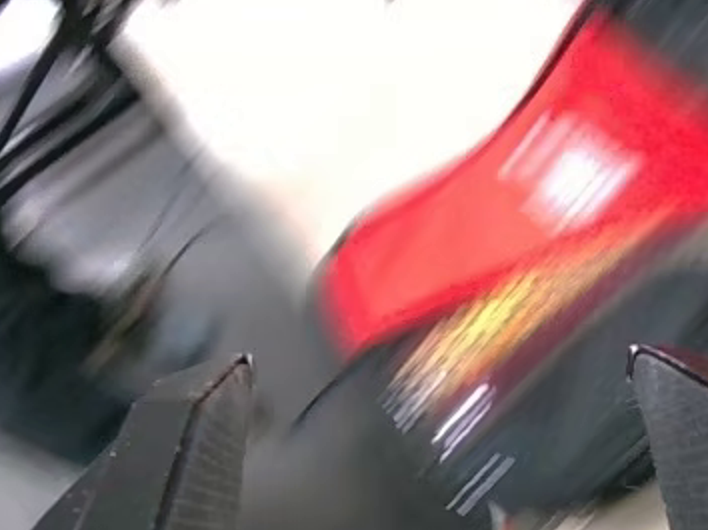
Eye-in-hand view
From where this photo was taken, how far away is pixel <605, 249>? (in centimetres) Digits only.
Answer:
24.5
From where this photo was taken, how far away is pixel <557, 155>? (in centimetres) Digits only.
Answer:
27.3
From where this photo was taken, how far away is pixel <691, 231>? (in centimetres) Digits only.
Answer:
23.4
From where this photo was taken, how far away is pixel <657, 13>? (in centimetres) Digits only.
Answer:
27.4
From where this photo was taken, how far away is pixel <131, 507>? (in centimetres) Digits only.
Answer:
6.7
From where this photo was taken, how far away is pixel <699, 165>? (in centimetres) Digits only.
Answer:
24.4
